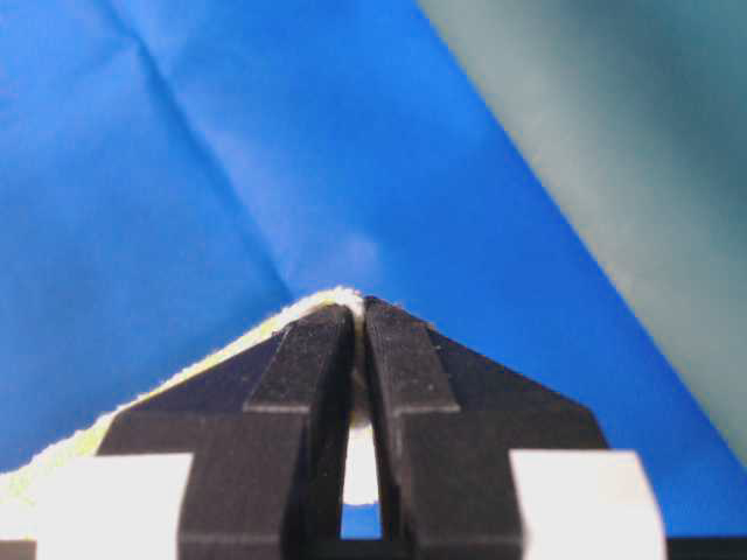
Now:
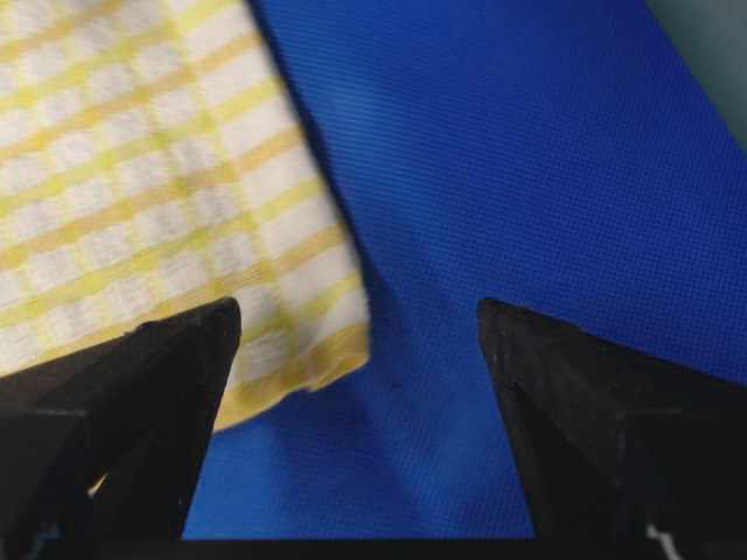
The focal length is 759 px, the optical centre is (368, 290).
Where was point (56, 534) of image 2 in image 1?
on the gripper
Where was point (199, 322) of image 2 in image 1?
on the gripper
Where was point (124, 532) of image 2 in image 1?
on the gripper
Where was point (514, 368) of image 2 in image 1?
on the gripper
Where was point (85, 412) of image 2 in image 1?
on the gripper
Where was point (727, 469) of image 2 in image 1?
on the gripper
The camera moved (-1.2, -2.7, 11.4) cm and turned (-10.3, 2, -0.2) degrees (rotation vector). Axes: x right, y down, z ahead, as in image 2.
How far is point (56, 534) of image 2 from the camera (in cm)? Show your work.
In image 1: it moves with the camera, so can't triangulate
Depth by eye ≈ 8.3 cm
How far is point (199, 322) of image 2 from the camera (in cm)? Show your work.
In image 1: it moves with the camera, so can't triangulate
Depth by eye ≈ 13.1 cm
